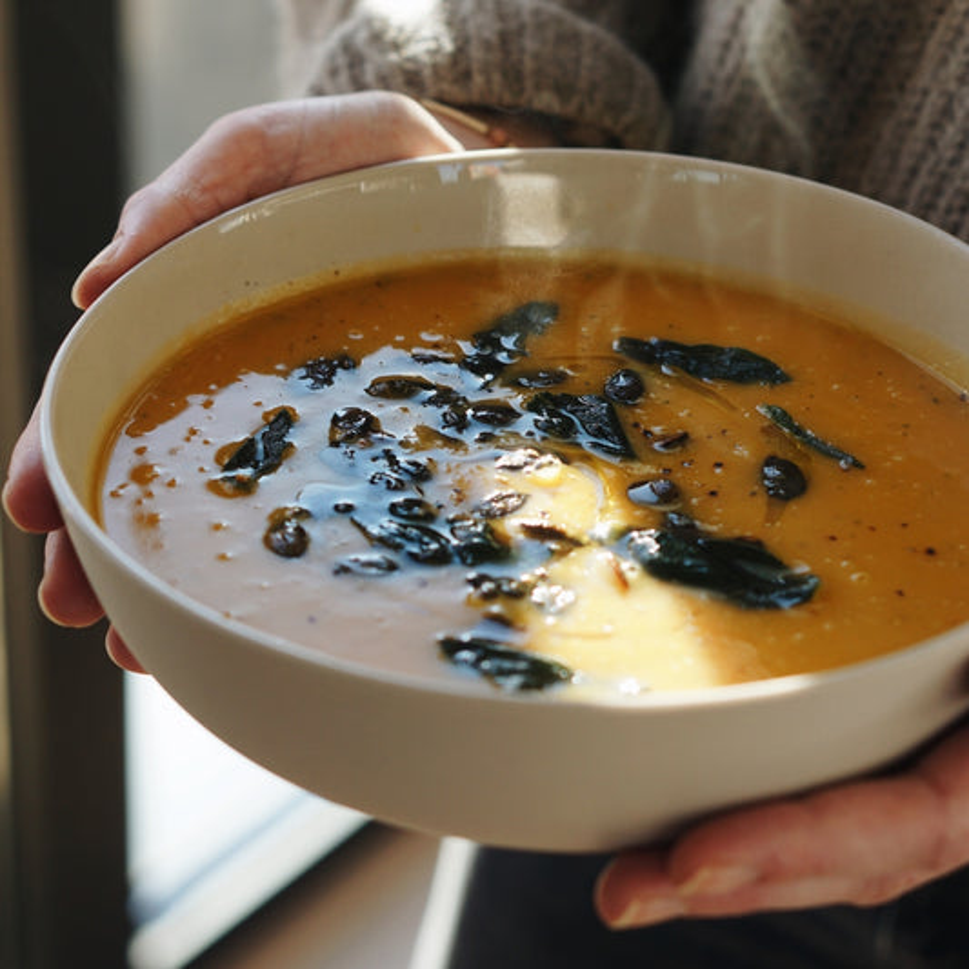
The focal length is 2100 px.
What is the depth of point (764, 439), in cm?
45.6
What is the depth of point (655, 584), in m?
0.408
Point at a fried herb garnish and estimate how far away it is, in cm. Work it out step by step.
Position in the image: (720, 566)
Edge pixels: (628, 539), (813, 593)
Size in the image = √((813 - 628)² + (593 - 539)²) = 193 px
Real size ≈ 3.8 cm
Depth = focal length × real size / size in the image = 2100 × 3.8 / 193 = 41.3 cm
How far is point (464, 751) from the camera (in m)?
0.351
